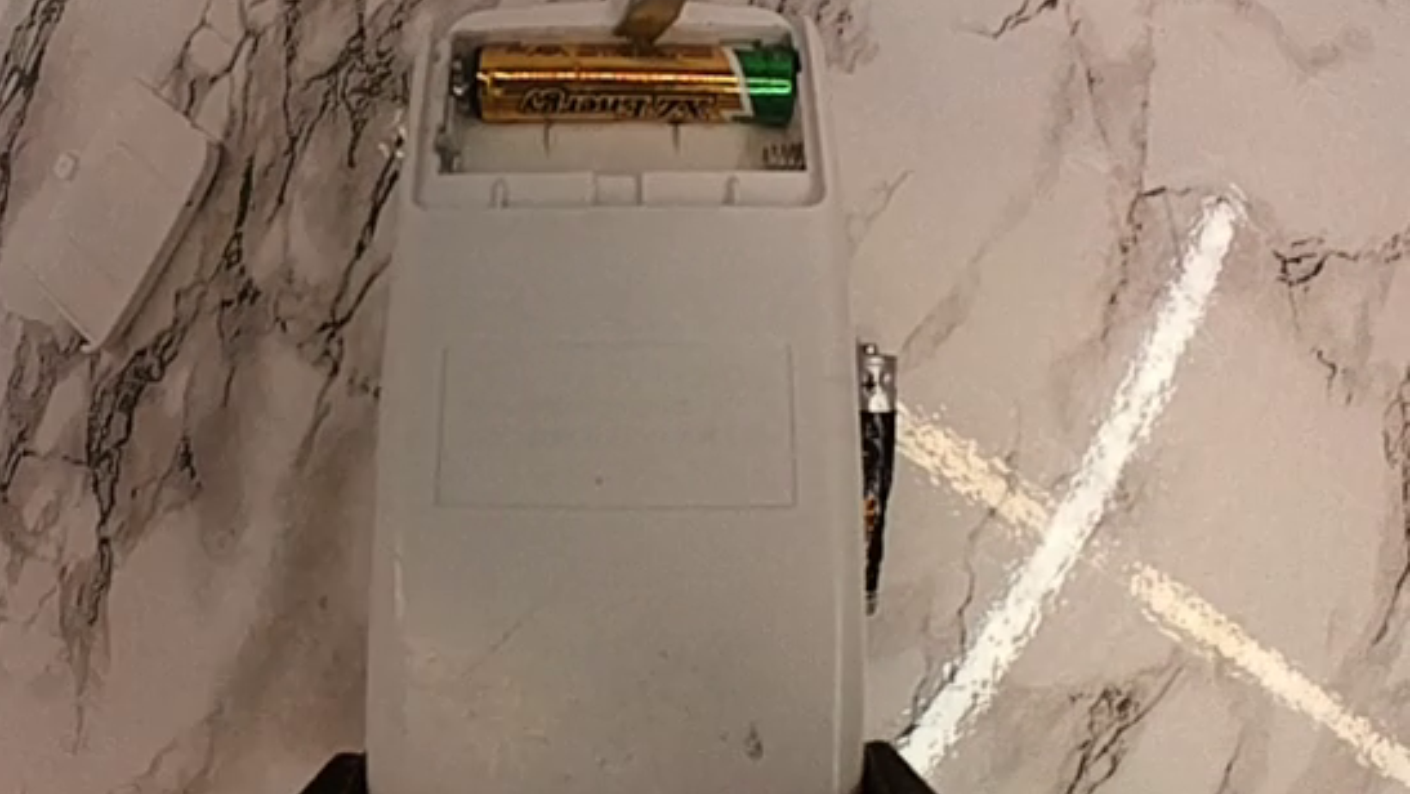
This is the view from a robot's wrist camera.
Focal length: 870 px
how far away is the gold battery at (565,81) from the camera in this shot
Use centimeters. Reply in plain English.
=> From the viewpoint of this photo, the gold battery at (565,81) is 10.7 cm away.
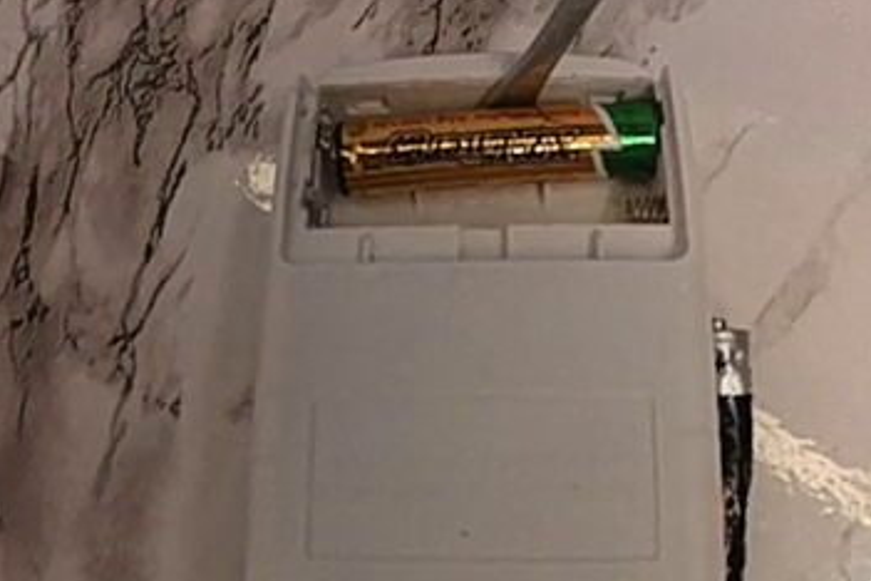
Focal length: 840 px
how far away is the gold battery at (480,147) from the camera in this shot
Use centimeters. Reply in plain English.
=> From the viewpoint of this photo, the gold battery at (480,147) is 10.5 cm away.
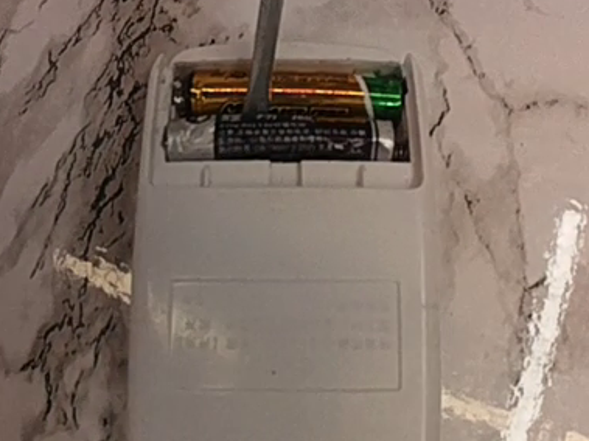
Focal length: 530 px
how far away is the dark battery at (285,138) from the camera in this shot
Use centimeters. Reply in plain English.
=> From the viewpoint of this photo, the dark battery at (285,138) is 9.3 cm away.
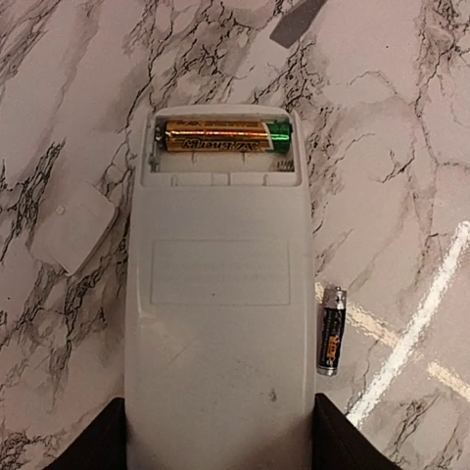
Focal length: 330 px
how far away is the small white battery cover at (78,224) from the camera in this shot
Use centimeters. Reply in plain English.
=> From the viewpoint of this photo, the small white battery cover at (78,224) is 18.4 cm away.
